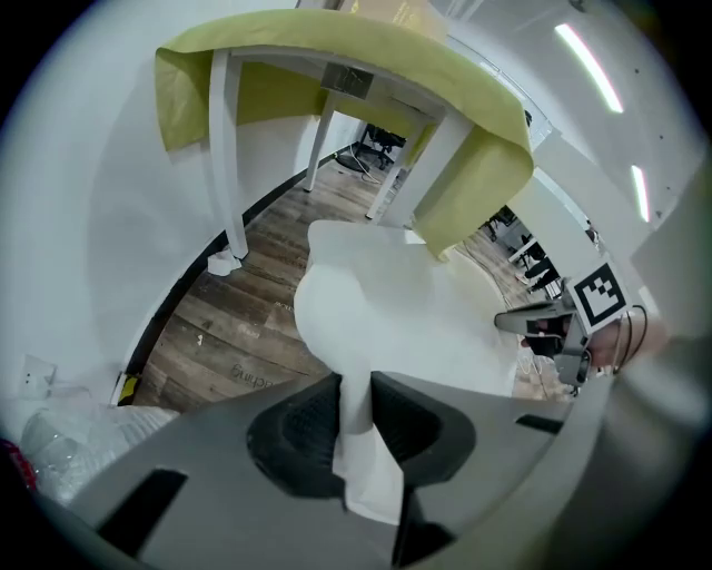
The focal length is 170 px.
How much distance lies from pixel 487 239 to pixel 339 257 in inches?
136.91

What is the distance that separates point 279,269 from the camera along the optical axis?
2.386 ft

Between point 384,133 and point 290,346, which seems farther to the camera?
point 384,133

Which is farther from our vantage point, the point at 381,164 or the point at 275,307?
the point at 381,164

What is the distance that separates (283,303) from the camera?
656mm

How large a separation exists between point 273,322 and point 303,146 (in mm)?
1146

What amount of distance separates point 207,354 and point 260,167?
854mm

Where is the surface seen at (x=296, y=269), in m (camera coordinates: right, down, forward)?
(-0.282, -0.080, 0.763)

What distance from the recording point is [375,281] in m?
0.200

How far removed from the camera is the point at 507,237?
2975 mm

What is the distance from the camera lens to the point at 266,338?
1.842 feet

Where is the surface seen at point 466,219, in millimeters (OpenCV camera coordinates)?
(207, -126, 269)

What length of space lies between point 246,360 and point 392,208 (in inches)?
25.54

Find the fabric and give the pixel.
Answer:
(388, 323)

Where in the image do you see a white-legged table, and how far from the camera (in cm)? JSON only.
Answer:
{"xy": [223, 168], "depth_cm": 33.4}

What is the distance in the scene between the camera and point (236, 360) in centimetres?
48.0

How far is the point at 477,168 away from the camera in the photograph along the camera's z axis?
198 millimetres

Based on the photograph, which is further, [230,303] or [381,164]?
[381,164]

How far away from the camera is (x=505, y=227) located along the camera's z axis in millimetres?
2835
